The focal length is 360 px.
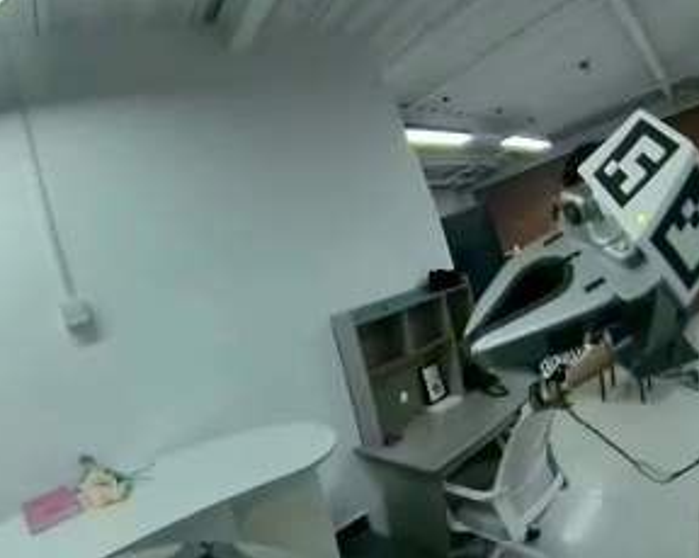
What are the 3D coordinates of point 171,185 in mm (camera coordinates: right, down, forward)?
(-658, -390, 1318)

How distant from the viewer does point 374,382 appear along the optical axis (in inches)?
65.22

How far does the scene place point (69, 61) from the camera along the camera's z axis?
1.182 meters

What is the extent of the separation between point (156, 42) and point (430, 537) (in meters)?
2.454

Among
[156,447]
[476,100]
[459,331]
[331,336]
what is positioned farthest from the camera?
[476,100]

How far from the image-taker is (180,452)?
104.2 centimetres

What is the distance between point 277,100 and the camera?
5.868 ft

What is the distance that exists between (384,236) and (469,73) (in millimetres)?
2187

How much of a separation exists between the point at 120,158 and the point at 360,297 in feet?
3.894

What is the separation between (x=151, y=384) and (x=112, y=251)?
501mm

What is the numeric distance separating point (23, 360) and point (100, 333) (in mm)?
277

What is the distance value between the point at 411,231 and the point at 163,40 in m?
1.562

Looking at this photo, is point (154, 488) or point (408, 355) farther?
point (408, 355)

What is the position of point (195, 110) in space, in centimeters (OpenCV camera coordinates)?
(-60.9, -76.1, 148.2)

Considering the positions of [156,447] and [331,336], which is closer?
[156,447]

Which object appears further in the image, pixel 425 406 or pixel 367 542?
pixel 425 406

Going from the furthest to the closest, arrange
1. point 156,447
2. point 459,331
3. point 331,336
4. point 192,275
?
point 459,331 → point 331,336 → point 192,275 → point 156,447

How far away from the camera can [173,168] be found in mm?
1343

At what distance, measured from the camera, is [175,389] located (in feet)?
3.674

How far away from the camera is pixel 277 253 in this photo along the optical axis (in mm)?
1537

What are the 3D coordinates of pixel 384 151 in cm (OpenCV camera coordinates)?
(21.5, -71.6, 218.1)

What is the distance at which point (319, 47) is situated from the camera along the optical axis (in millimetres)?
2127

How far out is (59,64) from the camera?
1.153m
